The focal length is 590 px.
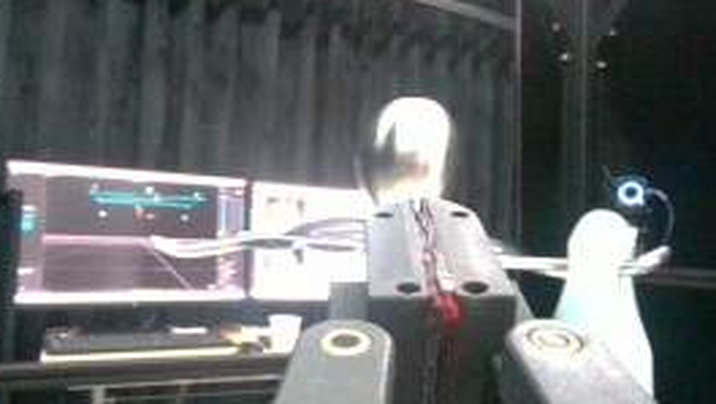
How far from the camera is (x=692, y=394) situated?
1.275 m

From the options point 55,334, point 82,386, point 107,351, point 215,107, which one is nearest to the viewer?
point 82,386

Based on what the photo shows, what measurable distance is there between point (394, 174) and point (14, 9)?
6.743 feet

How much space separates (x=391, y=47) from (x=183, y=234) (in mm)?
1236

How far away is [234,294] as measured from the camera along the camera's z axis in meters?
1.652

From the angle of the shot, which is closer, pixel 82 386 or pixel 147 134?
pixel 82 386

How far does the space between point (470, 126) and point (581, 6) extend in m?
1.019

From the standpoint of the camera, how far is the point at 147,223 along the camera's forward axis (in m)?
1.559

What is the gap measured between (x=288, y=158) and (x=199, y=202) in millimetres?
590

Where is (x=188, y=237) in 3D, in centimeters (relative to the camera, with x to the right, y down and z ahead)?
(-46.1, 9.7, 160.4)

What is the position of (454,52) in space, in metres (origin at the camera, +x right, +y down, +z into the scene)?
(0.411, -0.634, 2.545)

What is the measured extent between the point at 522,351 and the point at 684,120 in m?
1.479

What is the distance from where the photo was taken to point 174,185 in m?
1.599

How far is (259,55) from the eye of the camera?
2.145m

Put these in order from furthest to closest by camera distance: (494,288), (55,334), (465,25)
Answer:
(465,25) > (55,334) > (494,288)

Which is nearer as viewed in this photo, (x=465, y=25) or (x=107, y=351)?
(x=107, y=351)

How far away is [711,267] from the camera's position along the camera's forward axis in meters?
1.271

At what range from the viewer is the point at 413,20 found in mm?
2462

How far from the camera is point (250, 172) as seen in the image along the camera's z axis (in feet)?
6.866

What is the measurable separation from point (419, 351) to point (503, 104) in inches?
105.20

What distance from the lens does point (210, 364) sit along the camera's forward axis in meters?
1.096

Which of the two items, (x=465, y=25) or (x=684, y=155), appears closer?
(x=684, y=155)

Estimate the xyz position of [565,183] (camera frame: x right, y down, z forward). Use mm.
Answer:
(549, -49, 1559)
